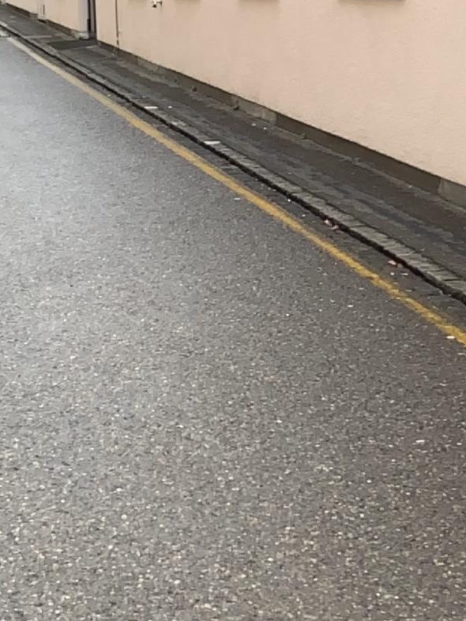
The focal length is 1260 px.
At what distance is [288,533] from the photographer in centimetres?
342

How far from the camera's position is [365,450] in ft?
13.1

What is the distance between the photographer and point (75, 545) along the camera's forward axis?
331 cm

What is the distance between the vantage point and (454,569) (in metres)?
3.27

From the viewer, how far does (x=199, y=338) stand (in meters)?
4.98

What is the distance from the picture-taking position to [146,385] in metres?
4.47
